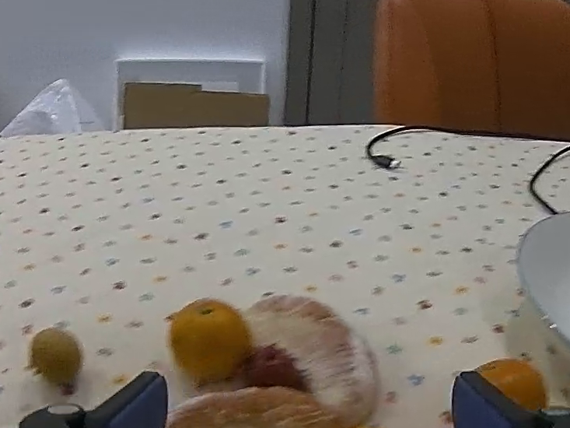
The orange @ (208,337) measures thirty-six millimetres across.
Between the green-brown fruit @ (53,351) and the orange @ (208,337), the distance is seventy-four millimetres.
